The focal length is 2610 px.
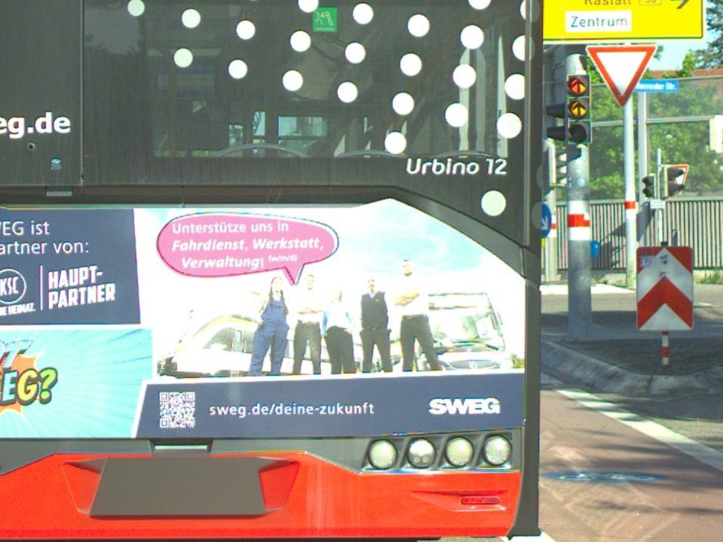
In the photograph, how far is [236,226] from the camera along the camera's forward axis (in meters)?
9.25

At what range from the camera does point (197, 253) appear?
9444mm

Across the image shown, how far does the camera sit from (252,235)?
9435 mm

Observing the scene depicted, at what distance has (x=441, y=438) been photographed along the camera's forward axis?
9.09 metres

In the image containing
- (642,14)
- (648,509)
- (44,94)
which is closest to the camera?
(44,94)

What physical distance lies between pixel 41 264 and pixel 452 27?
64.9 inches

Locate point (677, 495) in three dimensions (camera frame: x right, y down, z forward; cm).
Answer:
(177, 125, 1473)

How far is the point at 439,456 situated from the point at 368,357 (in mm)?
432

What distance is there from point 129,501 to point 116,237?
0.94 metres

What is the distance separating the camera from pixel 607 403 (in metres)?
21.5

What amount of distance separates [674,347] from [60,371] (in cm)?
1841

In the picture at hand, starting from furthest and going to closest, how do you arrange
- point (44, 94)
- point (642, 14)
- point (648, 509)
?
point (642, 14) → point (648, 509) → point (44, 94)

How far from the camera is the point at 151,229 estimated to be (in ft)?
29.6

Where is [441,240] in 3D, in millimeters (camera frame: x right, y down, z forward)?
(277, -105, 9105)

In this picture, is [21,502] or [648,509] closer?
[21,502]

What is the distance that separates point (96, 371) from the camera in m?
9.02

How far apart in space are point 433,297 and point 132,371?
1081 mm

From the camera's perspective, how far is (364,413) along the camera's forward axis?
29.8 feet

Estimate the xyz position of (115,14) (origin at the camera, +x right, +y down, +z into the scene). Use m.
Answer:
(-0.85, -0.88, 8.98)

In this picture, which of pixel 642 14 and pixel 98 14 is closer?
pixel 98 14

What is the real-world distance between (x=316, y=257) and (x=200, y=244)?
1.88 feet

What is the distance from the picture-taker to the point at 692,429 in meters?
19.3
